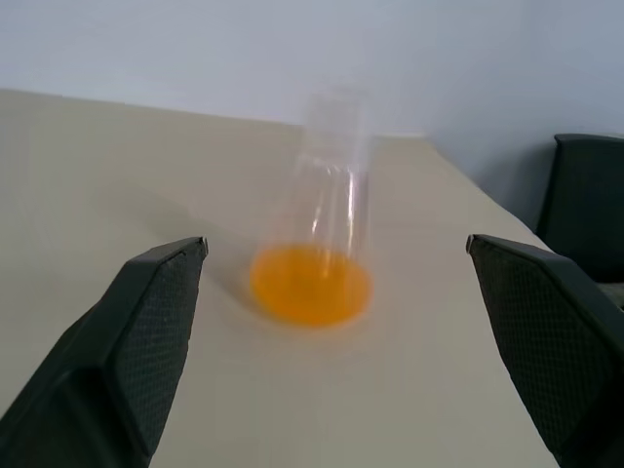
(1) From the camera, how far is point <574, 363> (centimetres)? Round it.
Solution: Around 6 cm.
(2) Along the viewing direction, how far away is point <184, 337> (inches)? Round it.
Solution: 3 in, roughly.
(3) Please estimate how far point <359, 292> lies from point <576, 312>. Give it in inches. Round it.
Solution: I get 10 in.
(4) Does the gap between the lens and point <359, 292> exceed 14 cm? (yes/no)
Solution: Yes
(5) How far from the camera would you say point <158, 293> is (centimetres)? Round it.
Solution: 7 cm, roughly.
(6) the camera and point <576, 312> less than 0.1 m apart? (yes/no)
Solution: Yes
